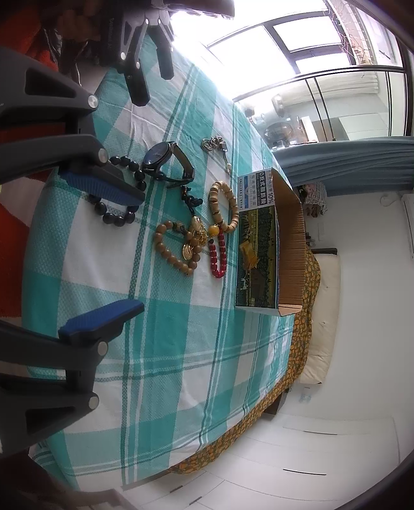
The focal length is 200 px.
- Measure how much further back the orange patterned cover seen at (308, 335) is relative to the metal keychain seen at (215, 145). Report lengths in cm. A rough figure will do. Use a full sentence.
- Relative to the camera, the orange patterned cover seen at (308, 335) is deeper than the metal keychain seen at (215, 145) by 151 centimeters.
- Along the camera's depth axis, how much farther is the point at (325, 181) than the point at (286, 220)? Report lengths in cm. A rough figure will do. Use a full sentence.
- The depth of the point at (325, 181) exceeds that of the point at (286, 220) by 157 centimeters.
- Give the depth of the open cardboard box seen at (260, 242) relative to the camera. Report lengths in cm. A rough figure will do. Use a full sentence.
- The open cardboard box seen at (260, 242) has a depth from the camera of 34 centimeters.
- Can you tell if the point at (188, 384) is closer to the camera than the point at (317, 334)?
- yep
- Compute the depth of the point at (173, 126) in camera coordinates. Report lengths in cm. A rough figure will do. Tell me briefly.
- The point at (173, 126) sits 26 centimeters from the camera.
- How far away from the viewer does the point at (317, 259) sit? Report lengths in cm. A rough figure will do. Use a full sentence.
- From where the picture was taken, the point at (317, 259) is about 209 centimeters away.
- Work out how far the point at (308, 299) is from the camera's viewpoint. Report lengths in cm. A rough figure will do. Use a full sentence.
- The point at (308, 299) appears at a camera distance of 189 centimeters.
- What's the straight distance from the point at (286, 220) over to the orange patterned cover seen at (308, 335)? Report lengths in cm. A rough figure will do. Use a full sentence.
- A string stretched from the point at (286, 220) to the orange patterned cover seen at (308, 335) would measure 201 centimeters.
